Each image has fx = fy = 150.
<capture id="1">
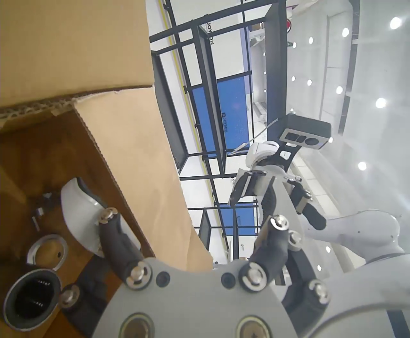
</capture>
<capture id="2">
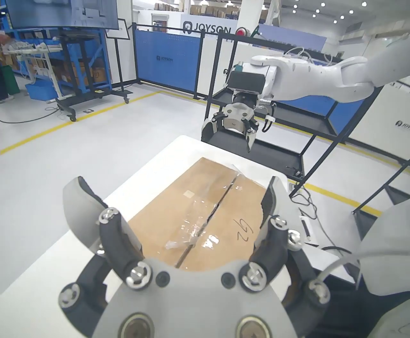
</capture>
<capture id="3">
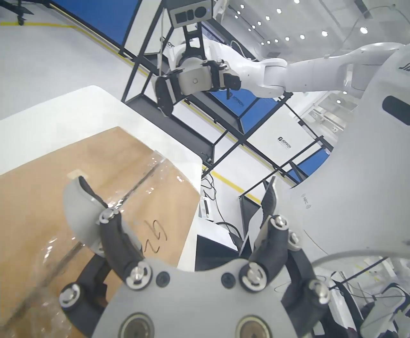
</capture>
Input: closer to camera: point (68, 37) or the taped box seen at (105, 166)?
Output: The taped box seen at (105, 166).
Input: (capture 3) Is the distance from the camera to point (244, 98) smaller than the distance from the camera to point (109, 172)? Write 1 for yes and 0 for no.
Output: 0
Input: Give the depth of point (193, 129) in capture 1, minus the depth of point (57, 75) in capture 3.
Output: 1.51 meters.
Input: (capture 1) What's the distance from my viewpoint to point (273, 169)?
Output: 0.27 meters.
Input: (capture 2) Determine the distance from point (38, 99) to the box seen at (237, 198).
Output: 3.60 meters.
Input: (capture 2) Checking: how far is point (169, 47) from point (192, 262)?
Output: 3.55 meters.
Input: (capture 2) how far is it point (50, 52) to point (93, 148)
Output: 1.78 meters.
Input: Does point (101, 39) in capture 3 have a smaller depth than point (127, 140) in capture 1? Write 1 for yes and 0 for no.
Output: 0
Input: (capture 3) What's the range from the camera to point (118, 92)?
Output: 1.82 meters.
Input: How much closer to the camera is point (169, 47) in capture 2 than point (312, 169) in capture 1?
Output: 2.41 meters.
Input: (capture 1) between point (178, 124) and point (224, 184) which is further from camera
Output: Point (224, 184).
